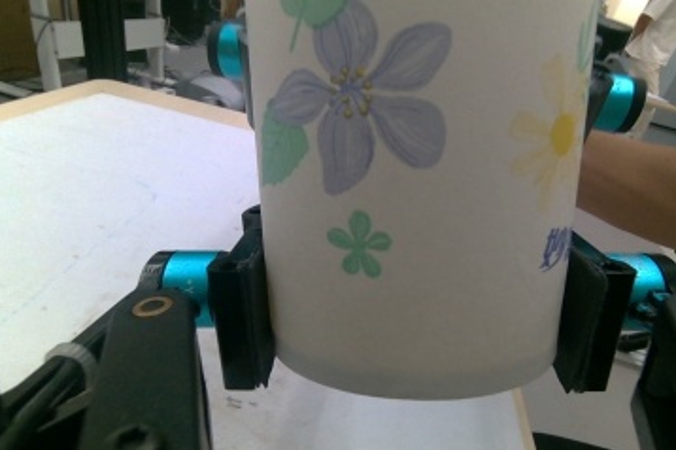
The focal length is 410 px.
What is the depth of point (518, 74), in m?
0.062
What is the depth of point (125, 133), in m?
0.454
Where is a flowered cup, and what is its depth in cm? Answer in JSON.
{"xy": [422, 95], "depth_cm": 6.2}
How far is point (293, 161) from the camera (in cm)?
7.1
